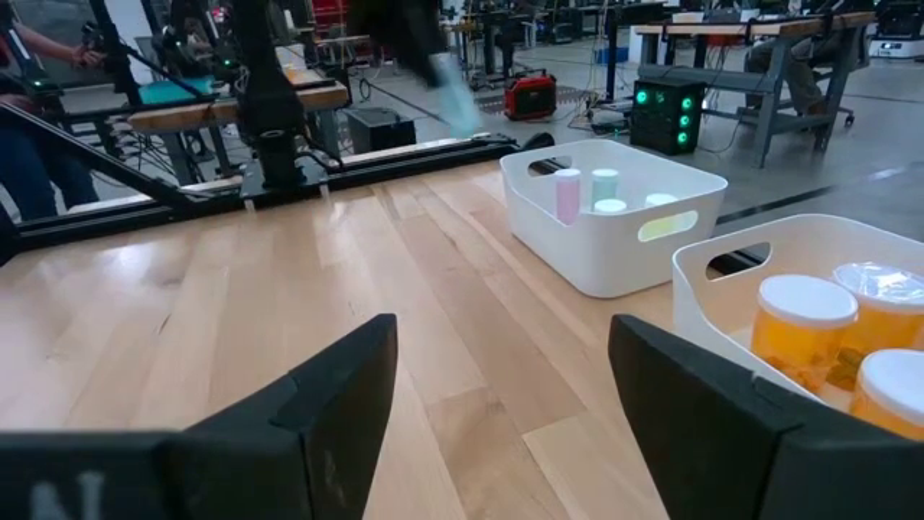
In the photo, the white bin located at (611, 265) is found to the right of the gripper.
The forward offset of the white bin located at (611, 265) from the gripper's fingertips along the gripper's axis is twenty-six centimetres.
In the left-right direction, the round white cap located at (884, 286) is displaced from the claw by twenty-three centimetres to the right.
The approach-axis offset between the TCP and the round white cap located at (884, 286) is fourteen centimetres.
